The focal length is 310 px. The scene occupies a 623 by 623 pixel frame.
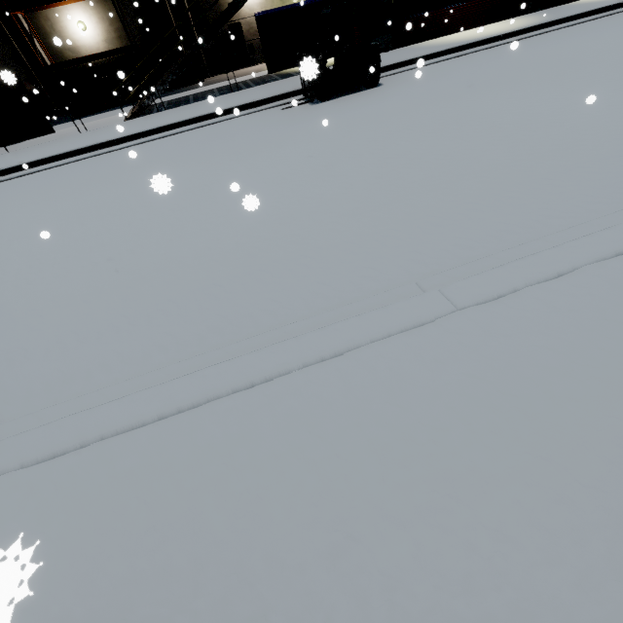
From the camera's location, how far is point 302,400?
2.50 metres

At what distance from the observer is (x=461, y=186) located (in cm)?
498

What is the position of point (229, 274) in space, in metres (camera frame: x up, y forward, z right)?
(0.53, 4.37, -1.15)

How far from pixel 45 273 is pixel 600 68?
13.4 meters

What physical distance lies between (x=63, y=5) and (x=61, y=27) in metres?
0.99

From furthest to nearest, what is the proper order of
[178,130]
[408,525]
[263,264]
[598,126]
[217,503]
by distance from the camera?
1. [178,130]
2. [598,126]
3. [263,264]
4. [217,503]
5. [408,525]

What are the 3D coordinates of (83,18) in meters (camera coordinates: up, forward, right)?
(15.25, 16.19, -11.86)

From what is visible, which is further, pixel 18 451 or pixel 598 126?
pixel 598 126

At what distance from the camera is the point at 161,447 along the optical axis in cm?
242

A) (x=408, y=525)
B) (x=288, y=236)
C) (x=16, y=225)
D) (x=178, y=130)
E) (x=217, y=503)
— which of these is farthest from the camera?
(x=178, y=130)

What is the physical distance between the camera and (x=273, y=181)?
640 cm

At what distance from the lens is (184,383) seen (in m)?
2.79

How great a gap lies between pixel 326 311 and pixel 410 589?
7.60 ft

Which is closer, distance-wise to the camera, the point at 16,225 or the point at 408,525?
the point at 408,525

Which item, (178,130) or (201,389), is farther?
(178,130)

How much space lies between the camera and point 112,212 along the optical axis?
6723mm

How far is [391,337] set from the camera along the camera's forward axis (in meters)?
2.79

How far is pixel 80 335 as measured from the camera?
3984mm

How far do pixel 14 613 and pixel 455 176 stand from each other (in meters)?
6.74

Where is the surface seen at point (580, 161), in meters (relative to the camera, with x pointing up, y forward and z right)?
(2.38, 4.93, 4.26)

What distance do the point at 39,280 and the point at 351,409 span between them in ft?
18.7

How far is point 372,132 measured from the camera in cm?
748

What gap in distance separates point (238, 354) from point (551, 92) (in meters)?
9.43
